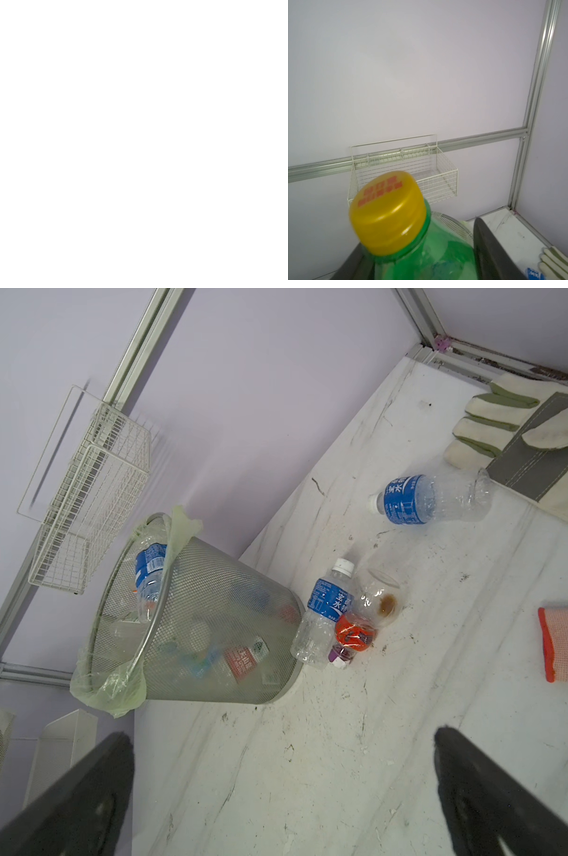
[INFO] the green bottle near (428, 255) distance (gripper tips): 2.4 cm
